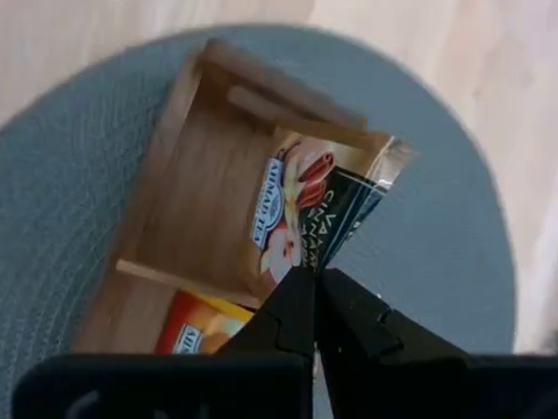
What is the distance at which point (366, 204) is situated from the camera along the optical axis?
0.346ft

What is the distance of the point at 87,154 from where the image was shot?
16.4 centimetres

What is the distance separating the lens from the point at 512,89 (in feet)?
0.89

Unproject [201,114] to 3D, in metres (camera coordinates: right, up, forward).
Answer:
(-0.037, 0.045, 0.182)

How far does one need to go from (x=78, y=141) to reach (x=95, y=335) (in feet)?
0.28

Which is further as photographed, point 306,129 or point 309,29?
point 309,29

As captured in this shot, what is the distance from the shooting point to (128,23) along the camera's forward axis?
168mm

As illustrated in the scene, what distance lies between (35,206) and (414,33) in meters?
0.23

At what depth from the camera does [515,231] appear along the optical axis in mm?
284

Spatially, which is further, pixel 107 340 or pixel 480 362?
pixel 107 340

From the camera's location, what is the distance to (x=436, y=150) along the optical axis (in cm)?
24.6

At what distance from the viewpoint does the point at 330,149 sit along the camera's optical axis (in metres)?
0.12

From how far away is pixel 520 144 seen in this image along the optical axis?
278mm

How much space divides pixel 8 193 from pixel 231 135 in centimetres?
9.9

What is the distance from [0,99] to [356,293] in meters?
0.16

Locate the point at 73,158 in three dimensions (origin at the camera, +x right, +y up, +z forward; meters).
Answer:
(-0.089, 0.022, 0.162)

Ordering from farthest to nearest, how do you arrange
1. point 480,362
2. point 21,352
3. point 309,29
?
point 309,29 → point 21,352 → point 480,362

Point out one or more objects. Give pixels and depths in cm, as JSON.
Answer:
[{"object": "orange-yellow sachet", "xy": [199, 335], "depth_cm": 16.7}, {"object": "cream tea sachet", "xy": [312, 208], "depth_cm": 11.5}]
